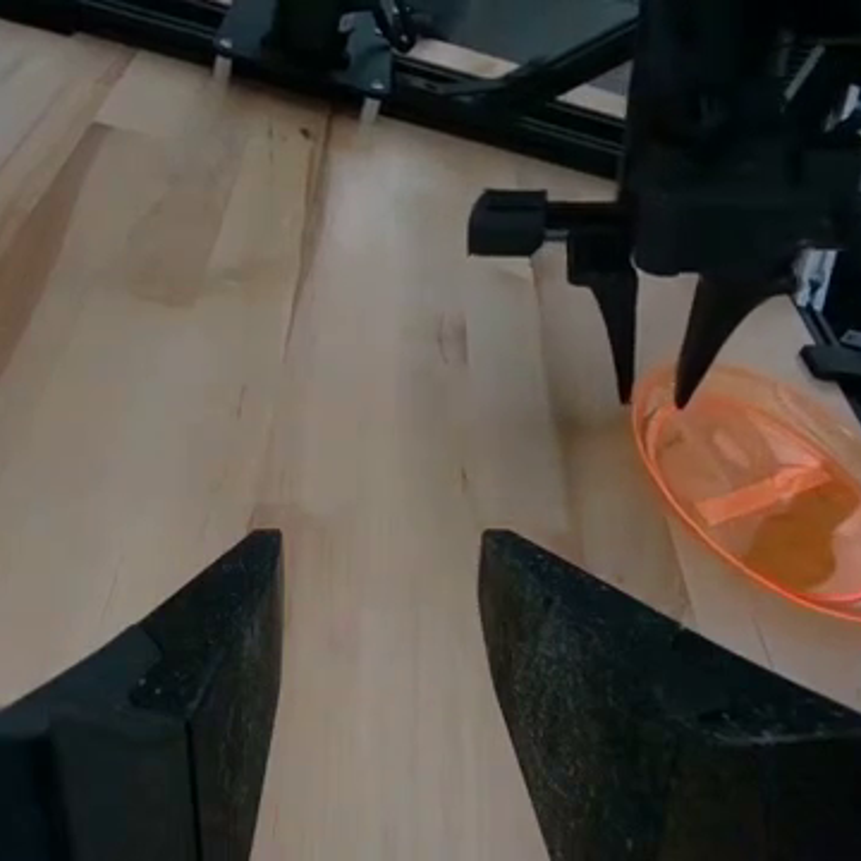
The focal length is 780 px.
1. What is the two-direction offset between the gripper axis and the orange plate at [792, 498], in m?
It's 0.220m to the right and 0.102m down in the gripper's frame.
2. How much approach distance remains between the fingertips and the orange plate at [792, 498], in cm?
I'd say 25.0cm.
